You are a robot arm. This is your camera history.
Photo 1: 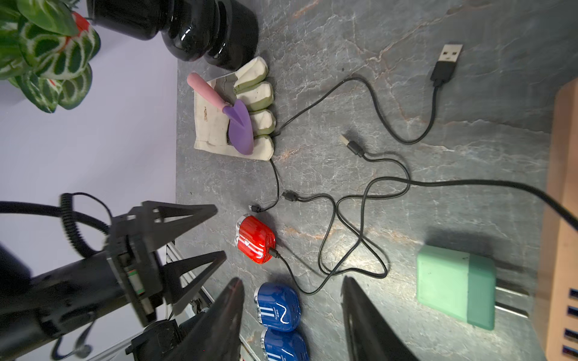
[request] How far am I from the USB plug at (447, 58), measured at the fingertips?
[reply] approximately 0.198 meters
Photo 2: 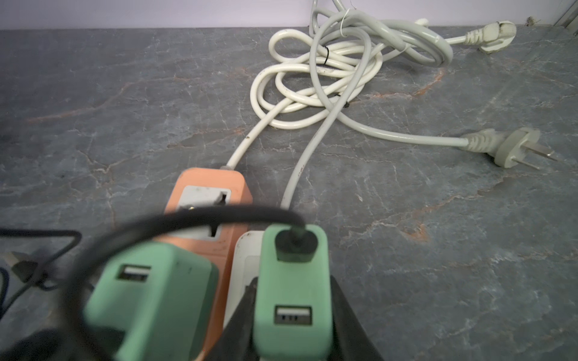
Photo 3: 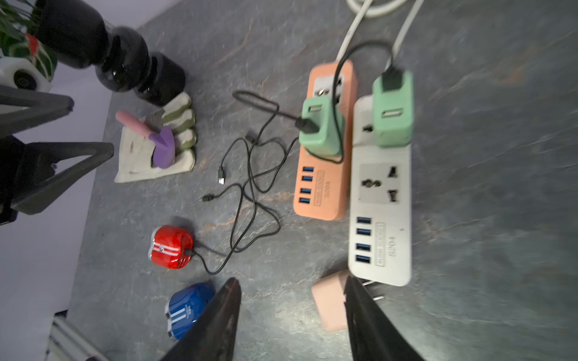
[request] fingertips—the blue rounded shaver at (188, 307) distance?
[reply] approximately 0.237 meters
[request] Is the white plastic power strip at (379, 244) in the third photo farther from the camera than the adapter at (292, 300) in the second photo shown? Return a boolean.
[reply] true
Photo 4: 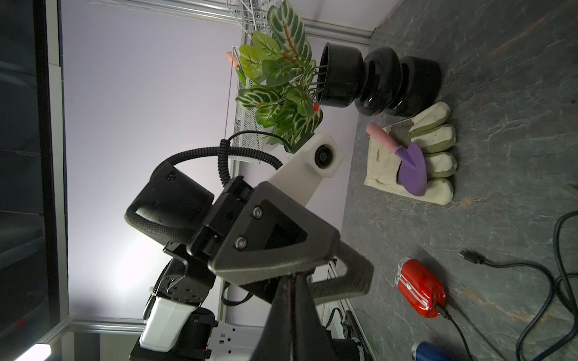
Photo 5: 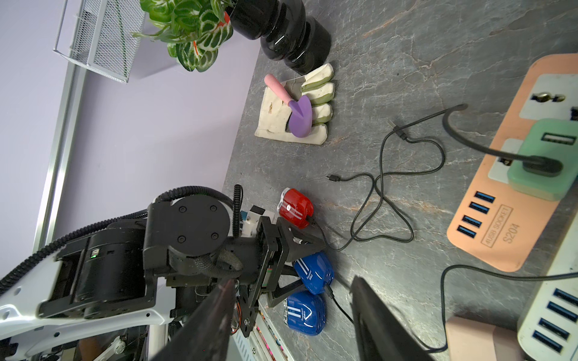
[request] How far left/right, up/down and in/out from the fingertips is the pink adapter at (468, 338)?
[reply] 0.147 meters to the right / 0.100 meters down / 0.032 meters forward
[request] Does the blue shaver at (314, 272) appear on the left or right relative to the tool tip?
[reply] right
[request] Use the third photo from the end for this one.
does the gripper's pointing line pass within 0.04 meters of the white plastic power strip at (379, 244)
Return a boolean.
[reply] false
